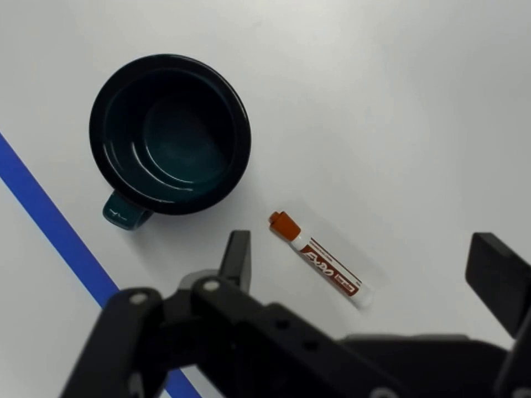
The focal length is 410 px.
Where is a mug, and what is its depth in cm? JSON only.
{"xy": [169, 122], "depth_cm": 33.5}
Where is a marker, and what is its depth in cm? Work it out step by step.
Position in the image: (358, 292)
Edges: (271, 215), (370, 303)
Size in the image = √((370 − 271)² + (303 − 215)²) = 132 px
True size ≈ 12.7 cm
Depth = focal length × true size ÷ size in the image = 410 × 12.7 ÷ 132 = 39.4 cm
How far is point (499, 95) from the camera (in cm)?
36.3
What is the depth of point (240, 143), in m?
0.268
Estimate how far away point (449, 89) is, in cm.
36.0
